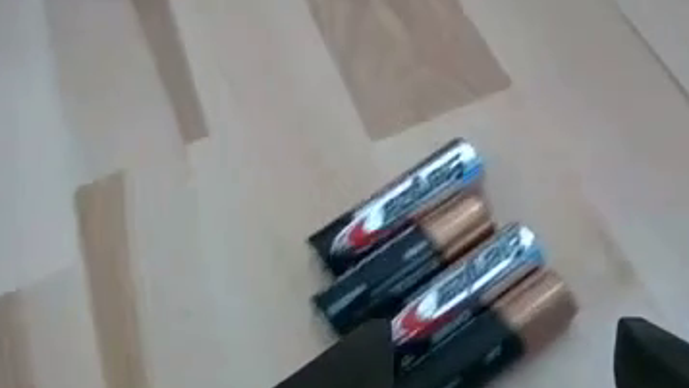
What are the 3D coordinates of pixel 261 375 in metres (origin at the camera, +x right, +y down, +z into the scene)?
(-0.020, 0.045, 0.158)

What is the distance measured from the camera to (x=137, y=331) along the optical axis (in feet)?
0.57

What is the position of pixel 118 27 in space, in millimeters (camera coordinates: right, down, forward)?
(-77, -57, 238)

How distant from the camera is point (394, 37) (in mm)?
206

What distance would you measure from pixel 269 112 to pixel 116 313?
0.07 meters

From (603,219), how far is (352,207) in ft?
0.22

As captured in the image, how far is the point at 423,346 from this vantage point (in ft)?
0.46

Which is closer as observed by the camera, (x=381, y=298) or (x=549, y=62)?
(x=381, y=298)

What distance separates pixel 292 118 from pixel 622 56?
0.10 meters

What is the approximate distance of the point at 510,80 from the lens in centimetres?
18.6

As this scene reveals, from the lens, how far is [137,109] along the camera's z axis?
0.705 ft

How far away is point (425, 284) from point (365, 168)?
45 mm

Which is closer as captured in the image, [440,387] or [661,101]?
[440,387]

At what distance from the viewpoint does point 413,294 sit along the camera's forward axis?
0.492 ft

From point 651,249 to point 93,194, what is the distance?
161mm

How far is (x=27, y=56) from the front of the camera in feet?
0.79

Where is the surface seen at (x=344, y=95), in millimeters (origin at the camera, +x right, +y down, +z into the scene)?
(1, -30, 198)

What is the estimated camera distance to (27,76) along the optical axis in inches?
9.24

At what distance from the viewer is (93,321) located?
178 mm

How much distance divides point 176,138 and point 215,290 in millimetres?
56

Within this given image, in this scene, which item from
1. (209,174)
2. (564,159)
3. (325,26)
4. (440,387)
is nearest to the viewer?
(440,387)

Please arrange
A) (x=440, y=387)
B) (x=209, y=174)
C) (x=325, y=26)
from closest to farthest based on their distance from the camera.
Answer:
(x=440, y=387) → (x=209, y=174) → (x=325, y=26)

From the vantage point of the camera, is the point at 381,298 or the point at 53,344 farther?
the point at 53,344
